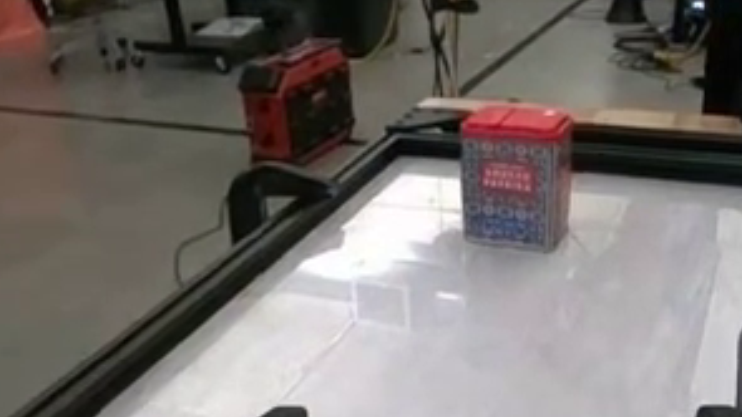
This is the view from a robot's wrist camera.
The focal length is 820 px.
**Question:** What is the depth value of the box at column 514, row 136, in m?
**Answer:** 0.507 m

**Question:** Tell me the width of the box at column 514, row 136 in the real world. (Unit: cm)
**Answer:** 7.0 cm

